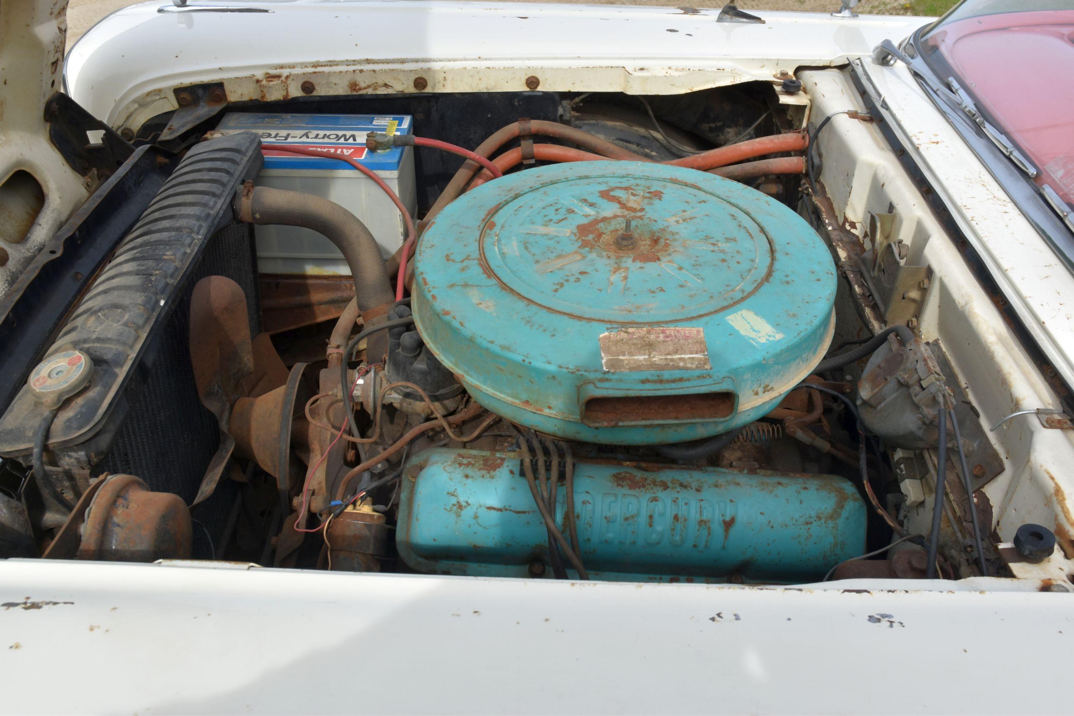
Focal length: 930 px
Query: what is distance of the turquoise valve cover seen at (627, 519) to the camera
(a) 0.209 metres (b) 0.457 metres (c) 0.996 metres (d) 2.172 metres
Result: (c) 0.996 metres
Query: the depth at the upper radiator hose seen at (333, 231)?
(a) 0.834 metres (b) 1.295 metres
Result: (b) 1.295 metres
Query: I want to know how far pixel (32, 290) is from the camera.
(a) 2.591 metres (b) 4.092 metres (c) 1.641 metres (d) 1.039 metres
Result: (d) 1.039 metres
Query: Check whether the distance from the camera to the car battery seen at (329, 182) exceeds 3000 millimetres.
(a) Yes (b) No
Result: (b) No
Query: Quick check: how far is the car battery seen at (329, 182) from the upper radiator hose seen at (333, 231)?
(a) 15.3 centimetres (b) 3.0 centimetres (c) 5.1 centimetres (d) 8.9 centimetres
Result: (a) 15.3 centimetres
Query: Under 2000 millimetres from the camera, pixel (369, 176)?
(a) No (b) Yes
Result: (b) Yes
